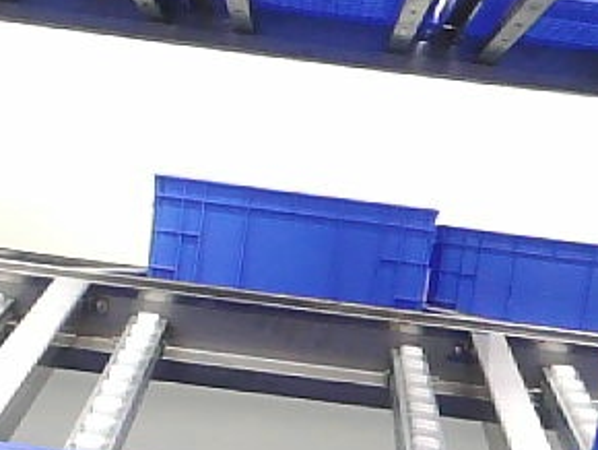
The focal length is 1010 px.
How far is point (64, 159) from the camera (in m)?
2.176
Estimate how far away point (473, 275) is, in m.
1.881
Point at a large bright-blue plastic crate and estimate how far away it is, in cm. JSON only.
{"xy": [219, 232], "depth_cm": 152.3}
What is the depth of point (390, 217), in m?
1.526
